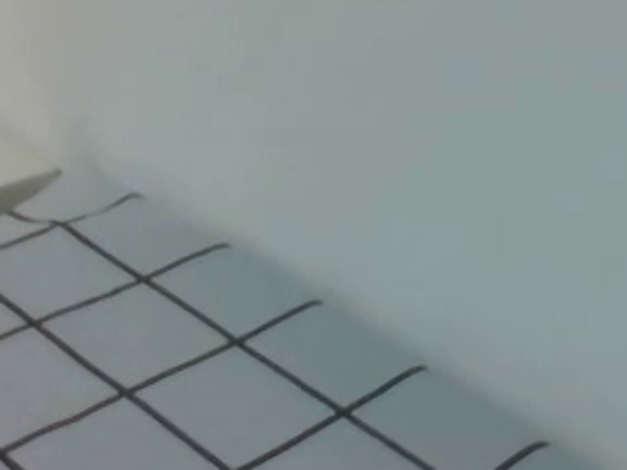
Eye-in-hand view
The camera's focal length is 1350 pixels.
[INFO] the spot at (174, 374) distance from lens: 401 mm
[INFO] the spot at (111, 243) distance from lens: 461 mm
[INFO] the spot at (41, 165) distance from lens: 523 mm
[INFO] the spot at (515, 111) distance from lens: 335 mm
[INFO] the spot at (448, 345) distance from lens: 384 mm
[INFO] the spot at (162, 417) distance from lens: 383 mm
